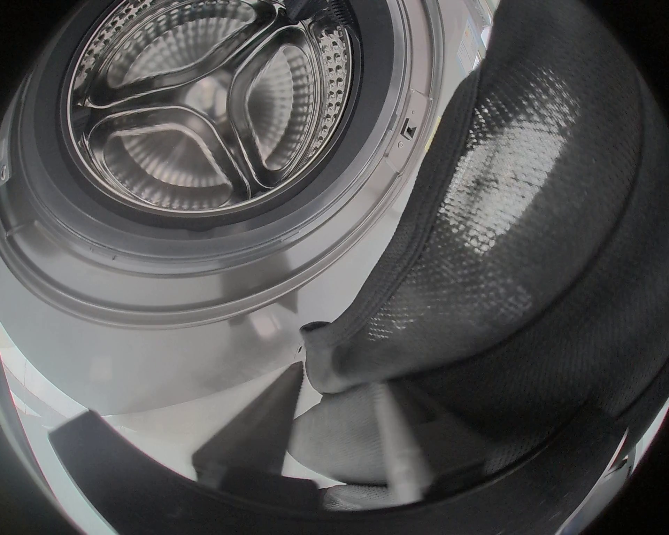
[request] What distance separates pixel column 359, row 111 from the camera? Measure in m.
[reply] ~0.168 meters
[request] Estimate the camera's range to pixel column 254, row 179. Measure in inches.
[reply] ~15.1 inches
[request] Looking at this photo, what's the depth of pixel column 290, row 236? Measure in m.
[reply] ~0.173 meters
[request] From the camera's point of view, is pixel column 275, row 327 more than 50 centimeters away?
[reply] no
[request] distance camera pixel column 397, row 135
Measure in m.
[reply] ~0.173 meters
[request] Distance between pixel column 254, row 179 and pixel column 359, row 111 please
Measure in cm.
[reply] ~30.7 centimeters
